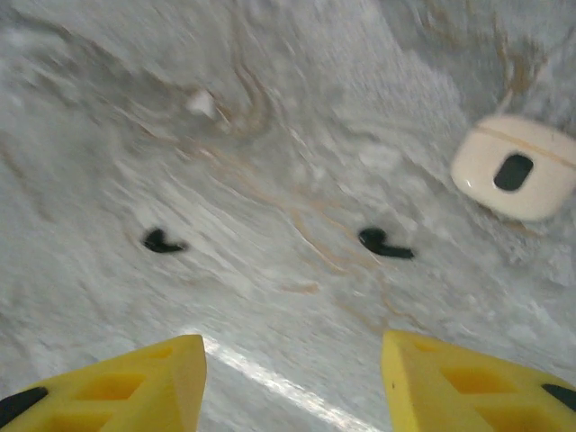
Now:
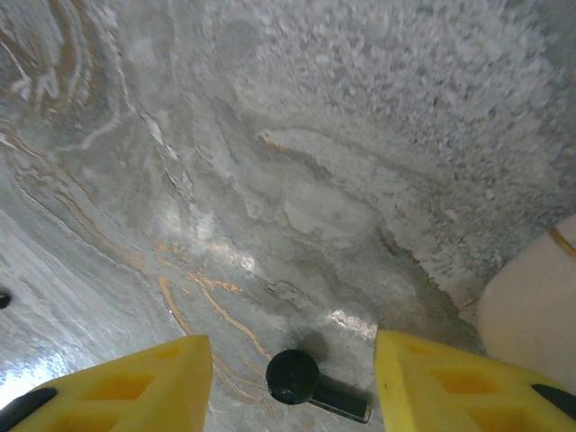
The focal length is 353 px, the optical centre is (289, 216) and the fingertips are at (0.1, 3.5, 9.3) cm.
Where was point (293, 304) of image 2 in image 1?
[366, 204]
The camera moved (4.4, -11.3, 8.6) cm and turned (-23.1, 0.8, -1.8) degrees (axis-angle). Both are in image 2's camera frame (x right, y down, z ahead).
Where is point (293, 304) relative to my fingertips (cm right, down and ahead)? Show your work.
In image 1: (366, 204)
Lens distortion: small
Without the rotation = (366, 204) rotated by (23.1, -0.8, 1.8) degrees = (371, 54)
Disparity in y = 54 - 304 = -250 px
Pixels from centre = 54 - 216 = -162 px
Depth = (focal length * move down - pixels from centre * move ahead) / disparity = (353 * (-11.3) - (-162) * 8.6) / (-250) = (-3988.9 - (-1393.2)) / (-250) = -2595.7 / (-250) = 10.4 cm
Right of the camera = (x - centre x) * depth / focal length = (293 - 289) * 10.4 / 353 = 0.1 cm
Down from the camera = (y - centre y) * depth / focal length = (304 - 216) * 10.4 / 353 = 2.6 cm
From the fingertips = (right, down, depth) - fingertips = (0.1, 2.6, 10.4) - (0.1, 3.5, 9.3) = (0.0, -0.9, 1.1) cm
Would the fingertips close on that exact spot? maybe
